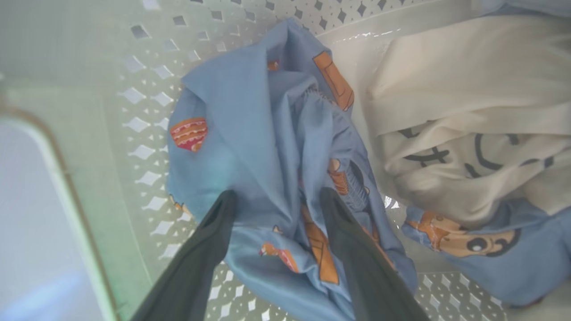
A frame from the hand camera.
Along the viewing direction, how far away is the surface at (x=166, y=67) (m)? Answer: About 0.124 meters.
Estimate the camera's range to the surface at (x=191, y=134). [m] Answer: About 0.113 meters.
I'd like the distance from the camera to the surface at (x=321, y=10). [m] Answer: About 0.131 meters.
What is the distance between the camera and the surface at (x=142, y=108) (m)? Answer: About 0.123 meters.
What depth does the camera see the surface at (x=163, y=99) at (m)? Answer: About 0.130 meters.
